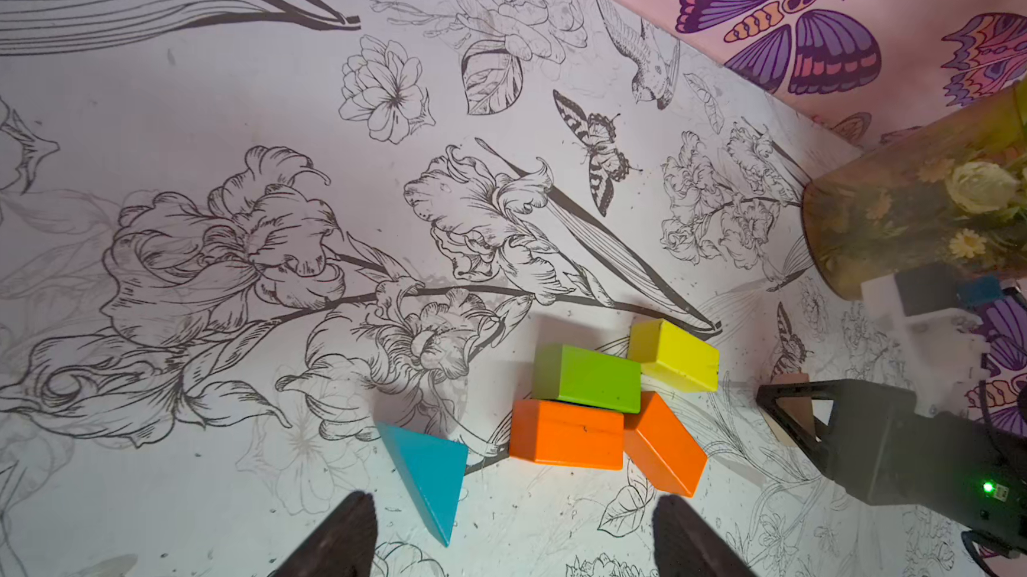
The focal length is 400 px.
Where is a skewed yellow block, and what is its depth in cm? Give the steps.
Pixel: (673, 355)
Opposite edges: (630, 335), (718, 378)
Apparent size = √((718 - 630)² + (378 - 335)²) = 98 px
Actual size ≈ 6.9 cm
Distance = focal length · actual size / apparent size = 400 · 6.9 / 98 = 28.2 cm
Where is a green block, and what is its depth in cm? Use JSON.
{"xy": [578, 375], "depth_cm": 23.0}
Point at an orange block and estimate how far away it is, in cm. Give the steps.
Pixel: (661, 447)
Opposite edges: (635, 414), (695, 491)
Apparent size = √((695 - 635)² + (491 - 414)²) = 98 px
Actual size ≈ 6.4 cm
Distance = focal length · actual size / apparent size = 400 · 6.4 / 98 = 26.1 cm
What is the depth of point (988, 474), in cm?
21.6
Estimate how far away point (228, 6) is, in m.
0.21
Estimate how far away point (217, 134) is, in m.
0.19
